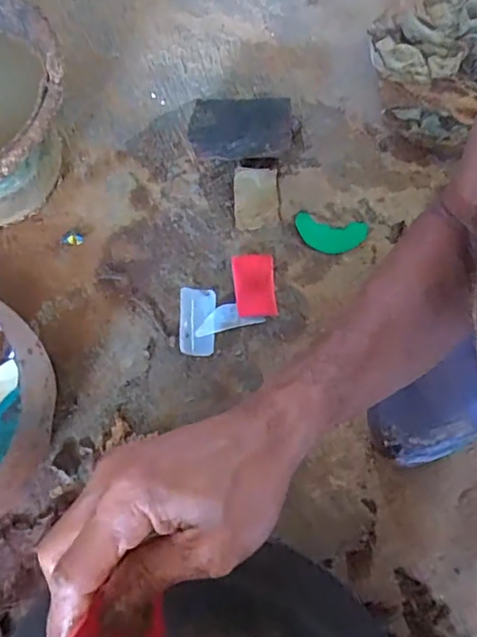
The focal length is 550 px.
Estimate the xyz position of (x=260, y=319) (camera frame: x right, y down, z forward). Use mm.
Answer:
(25, 0, 612)

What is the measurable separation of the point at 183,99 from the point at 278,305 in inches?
11.92

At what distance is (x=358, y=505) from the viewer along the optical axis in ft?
1.853

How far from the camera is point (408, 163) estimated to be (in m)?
0.667

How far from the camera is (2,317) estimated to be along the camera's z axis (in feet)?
1.637

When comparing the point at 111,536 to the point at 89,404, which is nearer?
the point at 111,536

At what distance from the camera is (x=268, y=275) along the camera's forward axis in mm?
624

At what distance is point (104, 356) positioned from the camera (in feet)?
1.973

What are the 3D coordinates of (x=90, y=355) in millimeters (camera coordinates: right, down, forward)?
(-160, 39, 601)

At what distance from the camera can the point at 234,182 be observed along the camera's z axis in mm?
645

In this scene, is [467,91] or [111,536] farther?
[467,91]

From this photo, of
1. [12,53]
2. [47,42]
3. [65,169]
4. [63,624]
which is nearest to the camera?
[63,624]

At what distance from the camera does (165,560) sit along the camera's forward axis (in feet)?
0.906

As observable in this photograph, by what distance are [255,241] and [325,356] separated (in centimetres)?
32.7

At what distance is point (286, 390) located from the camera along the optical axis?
0.316m

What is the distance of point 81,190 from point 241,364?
0.288 m

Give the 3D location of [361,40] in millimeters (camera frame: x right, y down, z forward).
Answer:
(171, -384, 727)

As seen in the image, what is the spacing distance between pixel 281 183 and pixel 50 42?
0.294 m

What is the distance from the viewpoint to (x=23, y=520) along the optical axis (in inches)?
21.96

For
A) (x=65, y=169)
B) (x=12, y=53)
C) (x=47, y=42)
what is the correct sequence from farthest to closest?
(x=65, y=169) → (x=12, y=53) → (x=47, y=42)

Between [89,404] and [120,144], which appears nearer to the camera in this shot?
[89,404]

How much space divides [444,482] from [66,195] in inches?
20.72

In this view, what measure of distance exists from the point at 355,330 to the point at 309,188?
1.147 ft
